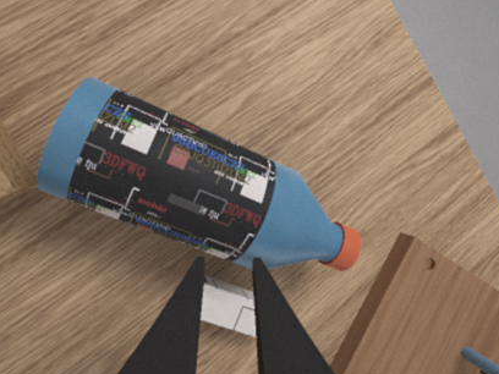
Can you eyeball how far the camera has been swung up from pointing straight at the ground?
17 deg
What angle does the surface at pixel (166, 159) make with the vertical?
76 deg
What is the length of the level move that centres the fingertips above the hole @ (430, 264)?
18.3 cm
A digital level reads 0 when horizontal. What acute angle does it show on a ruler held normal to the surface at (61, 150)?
77 deg
